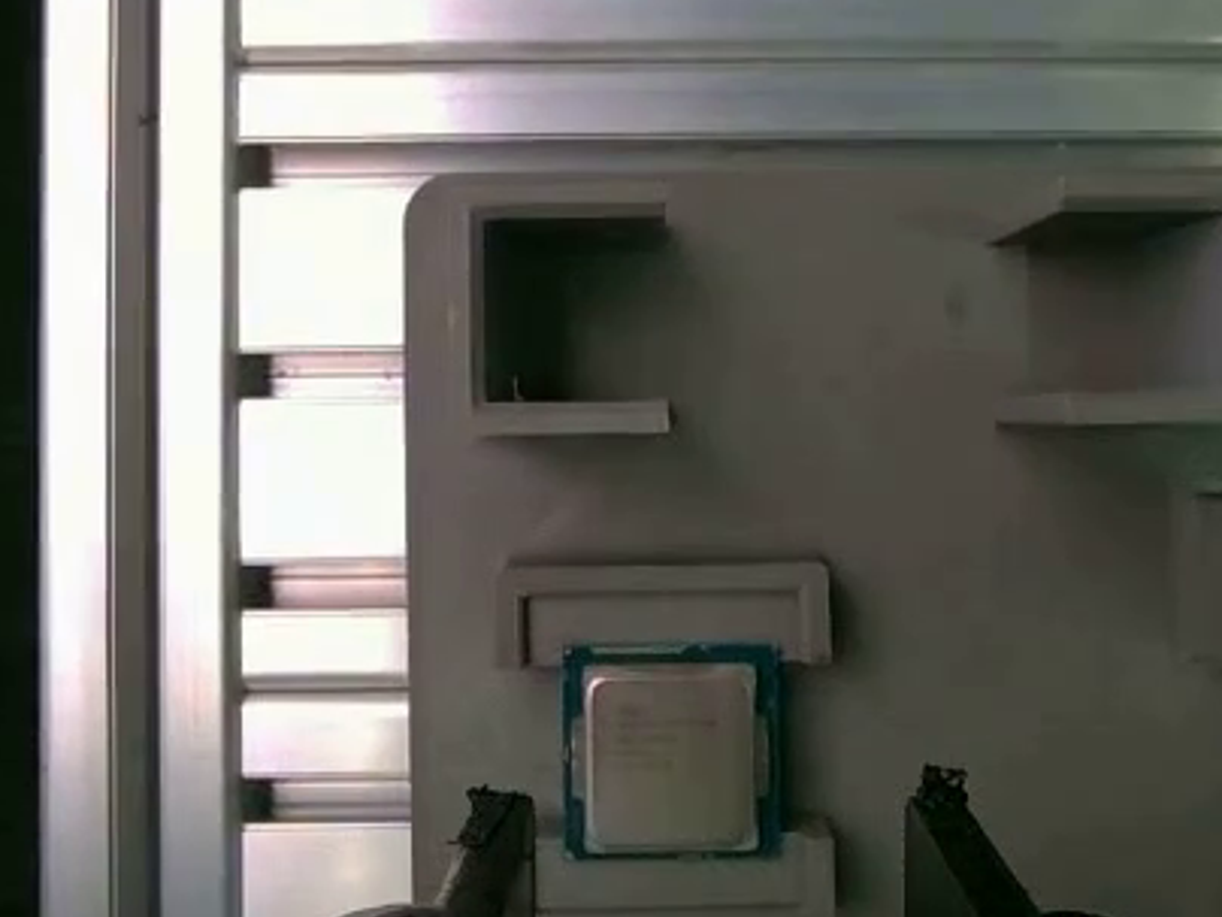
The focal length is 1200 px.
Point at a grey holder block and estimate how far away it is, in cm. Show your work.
Pixel: (555, 606)
Endpoints: (500, 616), (826, 612)
Size in pixels = √((826 − 500)² + (616 − 612)²) = 326 px
True size ≈ 5.7 cm
Depth = focal length × true size / size in pixels = 1200 × 5.7 / 326 = 21.0 cm
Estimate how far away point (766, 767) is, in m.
0.207
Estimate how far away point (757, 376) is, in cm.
22.1
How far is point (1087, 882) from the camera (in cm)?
21.9
